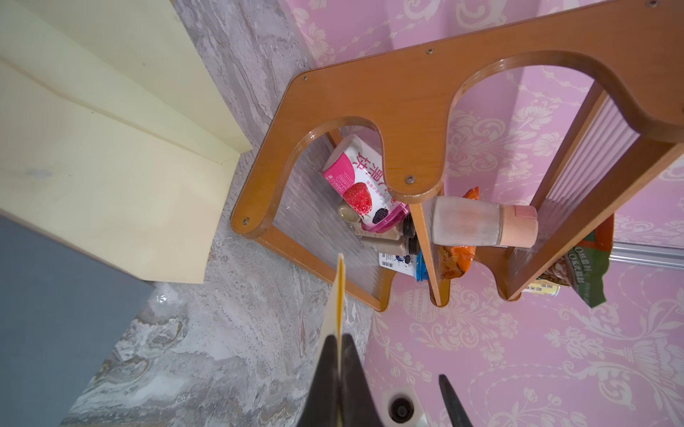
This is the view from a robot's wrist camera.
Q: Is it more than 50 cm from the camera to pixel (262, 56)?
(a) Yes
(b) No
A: (b) No
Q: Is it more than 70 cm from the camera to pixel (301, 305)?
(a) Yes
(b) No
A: (b) No
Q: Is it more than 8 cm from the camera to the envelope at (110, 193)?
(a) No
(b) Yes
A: (b) Yes
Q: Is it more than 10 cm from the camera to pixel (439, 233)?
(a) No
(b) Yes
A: (b) Yes
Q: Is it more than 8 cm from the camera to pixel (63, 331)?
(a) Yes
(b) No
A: (a) Yes
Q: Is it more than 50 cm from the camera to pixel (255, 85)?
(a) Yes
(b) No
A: (b) No
